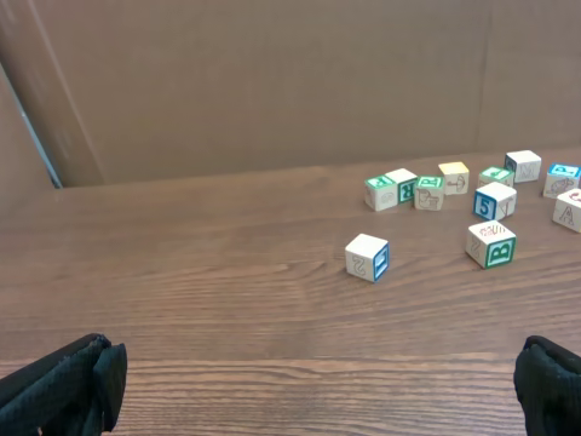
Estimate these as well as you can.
Do I correct left or right to get aligned with the cream cube at (580,206)?
Right.

How far must I push the gripper forward so the fingertips line up with the cream cube at (580,206)?
279 millimeters forward.

